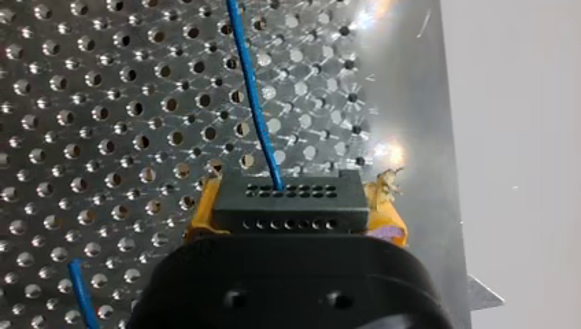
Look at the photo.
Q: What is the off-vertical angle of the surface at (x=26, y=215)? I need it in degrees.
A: 86
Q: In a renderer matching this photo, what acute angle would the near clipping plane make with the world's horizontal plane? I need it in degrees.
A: 11
